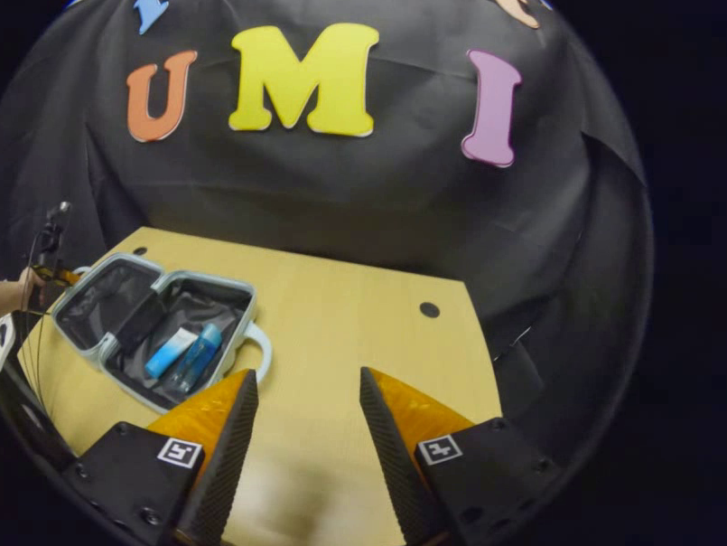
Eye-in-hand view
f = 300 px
How far is the pale blue suitcase at (x=153, y=338) from me, looking through this camera (inches)? Round it. Number only.
Answer: 17
closer to camera: the spot at pixel (x=442, y=190) or the spot at pixel (x=282, y=378)?
Answer: spot at pixel (x=282, y=378)
Checking: how far is the wooden table at (x=342, y=324) from my camera right now (inches)? Round it. Number only.
Answer: 24
From where this photo was taken, how far away is the spot at pixel (x=351, y=144) (inches)? Round it. Number only.
Answer: 25
I'm trying to figure out if the spot at pixel (x=342, y=373) or the spot at pixel (x=285, y=299) is closer to the camera. Which?
Answer: spot at pixel (x=342, y=373)
What's the camera's distance to the spot at pixel (x=97, y=383) (inches)? Round it. Number only.
Answer: 13
Say whether the spot at pixel (x=430, y=196) is located less than 10 inches from the camera that shot this.
Answer: no
